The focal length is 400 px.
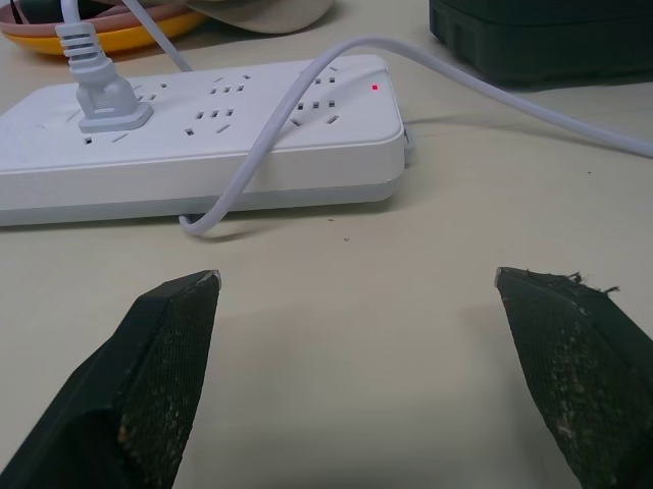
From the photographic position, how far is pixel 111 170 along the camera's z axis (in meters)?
0.163

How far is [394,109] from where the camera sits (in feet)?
0.560

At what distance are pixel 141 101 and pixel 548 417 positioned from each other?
8.32 inches

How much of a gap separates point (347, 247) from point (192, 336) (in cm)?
8.6

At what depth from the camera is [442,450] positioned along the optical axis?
0.095 m

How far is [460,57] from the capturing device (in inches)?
11.27

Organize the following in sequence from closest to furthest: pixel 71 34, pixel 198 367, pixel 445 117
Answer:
pixel 198 367
pixel 71 34
pixel 445 117

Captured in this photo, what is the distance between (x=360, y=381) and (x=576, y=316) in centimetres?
5.8

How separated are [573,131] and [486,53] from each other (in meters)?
0.075

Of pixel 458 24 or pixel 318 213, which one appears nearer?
pixel 318 213

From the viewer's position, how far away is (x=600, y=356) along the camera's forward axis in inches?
2.50

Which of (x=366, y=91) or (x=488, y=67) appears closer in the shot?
(x=366, y=91)

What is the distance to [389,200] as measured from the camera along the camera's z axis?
177mm

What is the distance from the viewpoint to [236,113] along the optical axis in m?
0.180

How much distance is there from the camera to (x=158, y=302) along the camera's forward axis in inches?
2.88

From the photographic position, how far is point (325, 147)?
15.5 centimetres

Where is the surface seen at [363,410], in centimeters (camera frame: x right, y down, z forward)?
(1.0, 4.3, 10.4)

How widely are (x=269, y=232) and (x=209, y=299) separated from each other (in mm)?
76

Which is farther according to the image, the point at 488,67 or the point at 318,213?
the point at 488,67

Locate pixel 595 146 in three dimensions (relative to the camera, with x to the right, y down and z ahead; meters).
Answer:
(0.130, -0.048, 0.192)

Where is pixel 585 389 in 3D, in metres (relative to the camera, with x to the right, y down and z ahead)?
(0.044, 0.024, 0.067)

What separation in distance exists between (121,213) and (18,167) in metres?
0.043

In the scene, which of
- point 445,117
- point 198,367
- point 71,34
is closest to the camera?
point 198,367
